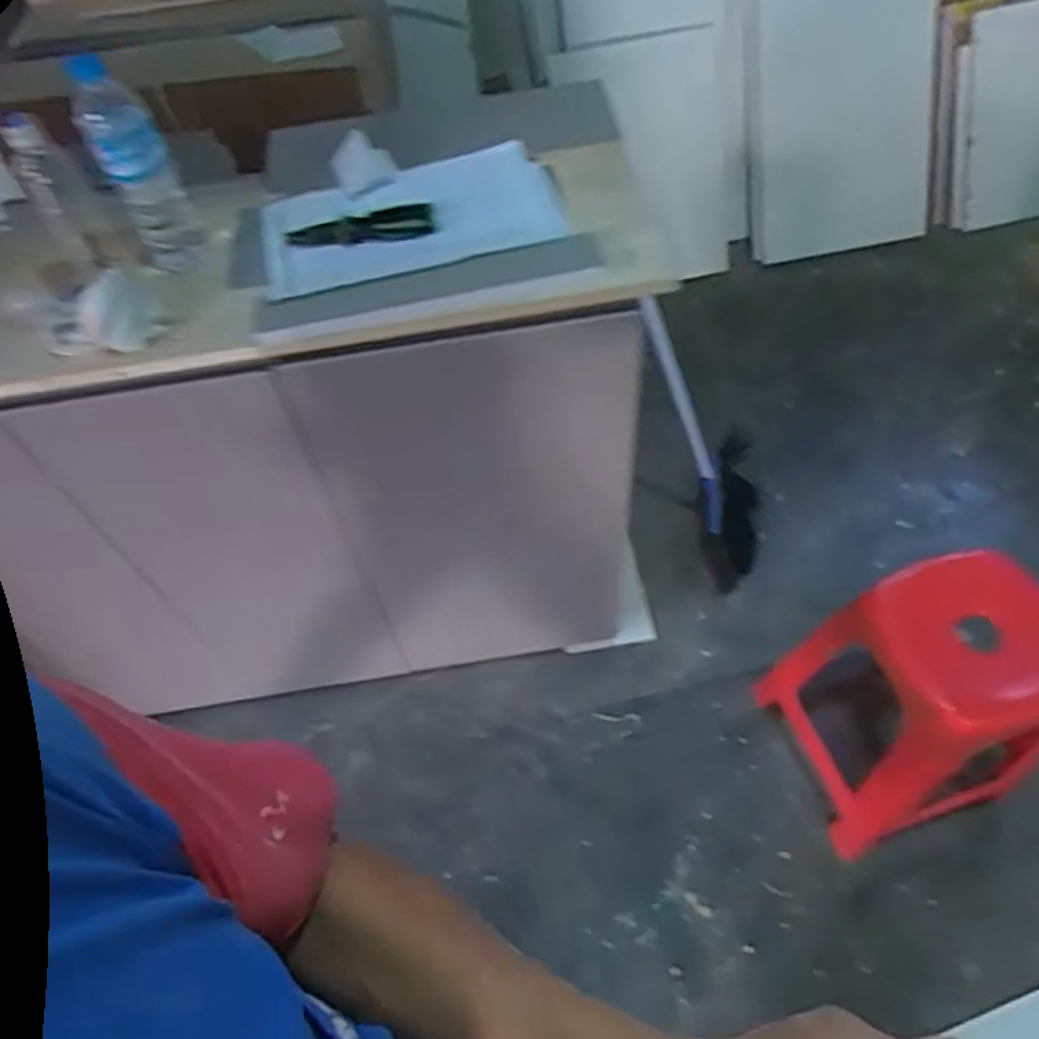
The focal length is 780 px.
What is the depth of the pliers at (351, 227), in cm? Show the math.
Opposite edges: (287, 244), (434, 214)
True size across the line of sight ≈ 17.5 cm
Apparent size = √((434 - 287)² + (244 - 214)²) = 150 px
Distance from the camera = focal length × true size / apparent size = 780 × 17.5 / 150 = 91.0 cm
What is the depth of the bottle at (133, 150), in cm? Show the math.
Opposite edges: (74, 55), (192, 260)
True size across the line of sight ≈ 25.4 cm
Apparent size = √((192 - 74)² + (260 - 55)²) = 237 px
Distance from the camera = focal length × true size / apparent size = 780 × 25.4 / 237 = 83.6 cm
